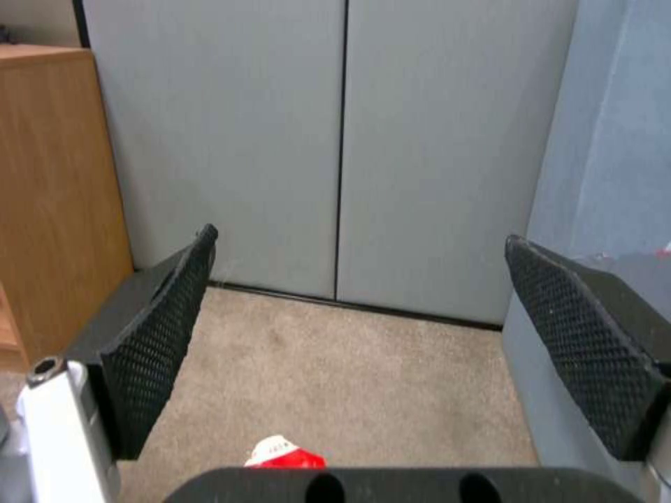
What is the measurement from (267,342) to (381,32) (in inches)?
21.23

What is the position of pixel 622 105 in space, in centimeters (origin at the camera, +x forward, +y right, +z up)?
(47.3, 40.8, 15.6)

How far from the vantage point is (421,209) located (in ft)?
2.47

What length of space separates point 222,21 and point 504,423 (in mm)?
805

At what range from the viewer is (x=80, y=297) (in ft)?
2.47

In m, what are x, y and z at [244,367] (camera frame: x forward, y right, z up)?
(0.706, -0.187, -0.181)

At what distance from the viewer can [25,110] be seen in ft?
1.97

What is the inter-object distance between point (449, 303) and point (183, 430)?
60.6 centimetres

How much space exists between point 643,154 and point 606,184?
5.1 centimetres

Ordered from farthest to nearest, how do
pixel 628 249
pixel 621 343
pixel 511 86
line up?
1. pixel 511 86
2. pixel 628 249
3. pixel 621 343

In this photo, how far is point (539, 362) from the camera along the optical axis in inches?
23.34

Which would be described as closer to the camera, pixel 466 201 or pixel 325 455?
pixel 325 455

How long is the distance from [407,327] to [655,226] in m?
0.48

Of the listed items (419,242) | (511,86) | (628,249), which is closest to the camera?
(628,249)

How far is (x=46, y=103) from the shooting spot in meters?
0.64

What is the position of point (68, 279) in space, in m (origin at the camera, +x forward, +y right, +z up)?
(0.716, -0.568, -0.044)

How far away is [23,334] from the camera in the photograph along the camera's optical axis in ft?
2.06

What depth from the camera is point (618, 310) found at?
78 mm

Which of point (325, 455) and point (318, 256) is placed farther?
point (318, 256)

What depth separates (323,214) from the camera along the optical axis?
2.598 feet

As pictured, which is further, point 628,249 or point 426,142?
point 426,142

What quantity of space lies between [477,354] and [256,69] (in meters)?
0.67

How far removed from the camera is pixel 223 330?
0.79 metres
